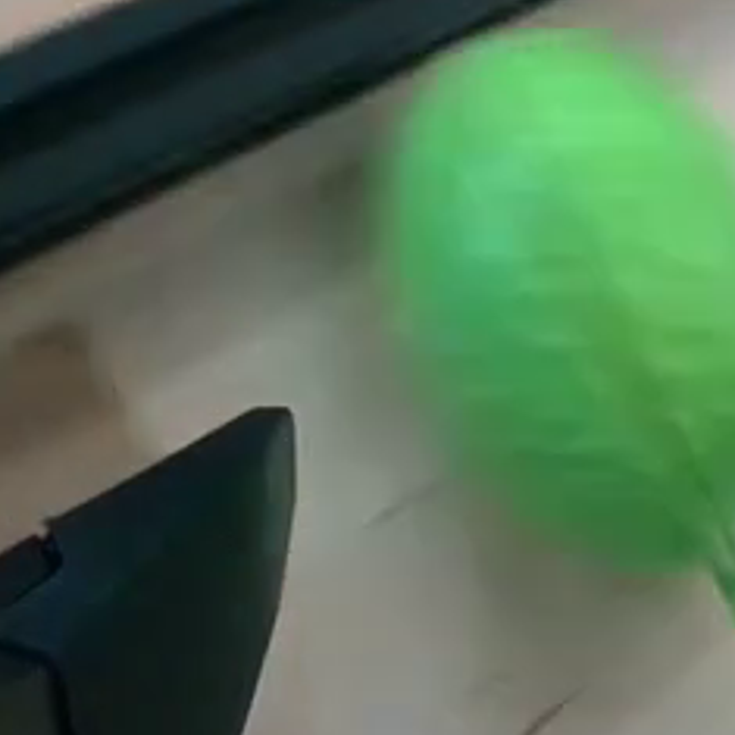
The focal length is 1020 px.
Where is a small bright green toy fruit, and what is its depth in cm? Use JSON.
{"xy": [595, 298], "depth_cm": 10.8}
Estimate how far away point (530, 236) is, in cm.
10.9
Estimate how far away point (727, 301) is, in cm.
11.3
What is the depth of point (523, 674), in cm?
14.1
